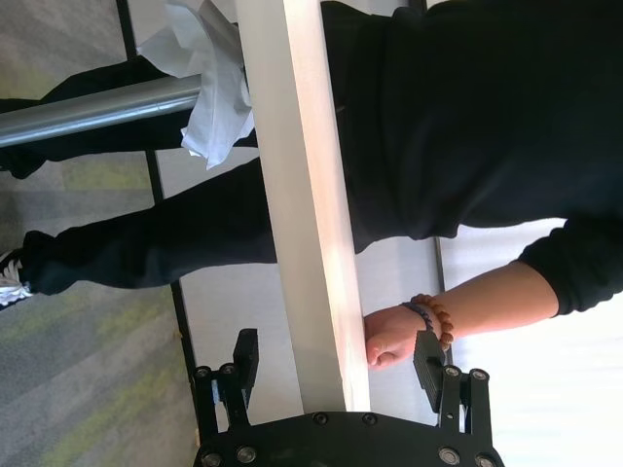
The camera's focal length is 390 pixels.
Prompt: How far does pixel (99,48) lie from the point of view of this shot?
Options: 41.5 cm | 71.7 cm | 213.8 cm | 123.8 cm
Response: 123.8 cm

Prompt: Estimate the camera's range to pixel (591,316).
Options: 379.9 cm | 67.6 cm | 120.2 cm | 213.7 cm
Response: 120.2 cm

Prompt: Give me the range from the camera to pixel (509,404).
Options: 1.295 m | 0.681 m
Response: 1.295 m

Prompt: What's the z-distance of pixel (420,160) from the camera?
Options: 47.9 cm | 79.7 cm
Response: 47.9 cm

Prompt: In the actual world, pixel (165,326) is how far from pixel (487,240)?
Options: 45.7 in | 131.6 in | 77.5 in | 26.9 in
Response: 45.7 in

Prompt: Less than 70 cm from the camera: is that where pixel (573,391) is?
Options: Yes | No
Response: No

